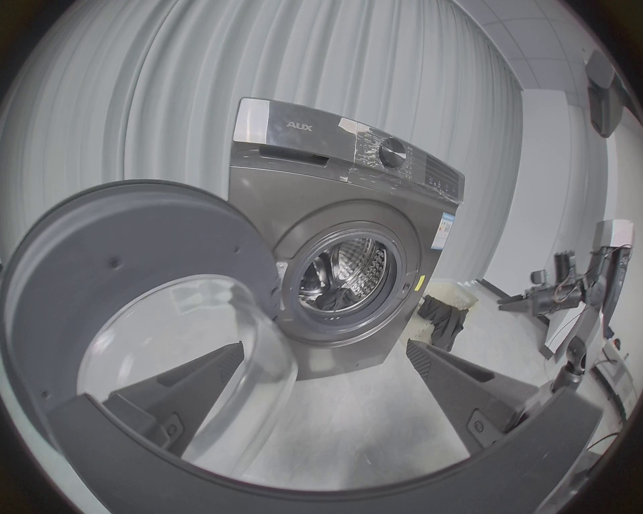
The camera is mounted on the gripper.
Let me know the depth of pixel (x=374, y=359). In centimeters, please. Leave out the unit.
66.6

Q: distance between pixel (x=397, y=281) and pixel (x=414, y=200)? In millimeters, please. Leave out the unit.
241

